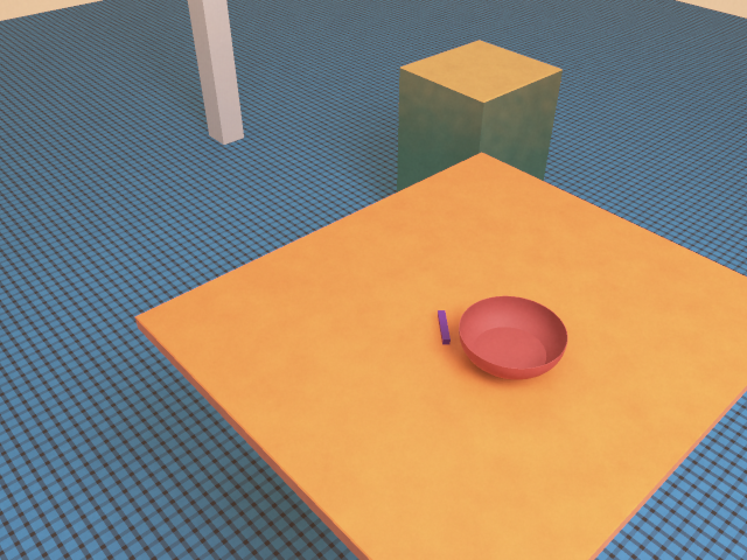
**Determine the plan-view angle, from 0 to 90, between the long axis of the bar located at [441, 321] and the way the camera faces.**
2°

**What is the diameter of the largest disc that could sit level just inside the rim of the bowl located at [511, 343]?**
0.171 m

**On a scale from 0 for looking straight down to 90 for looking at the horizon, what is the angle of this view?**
52°

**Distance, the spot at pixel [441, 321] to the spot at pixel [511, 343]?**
0.125 m

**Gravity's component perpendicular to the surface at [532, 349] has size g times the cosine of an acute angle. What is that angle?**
0°

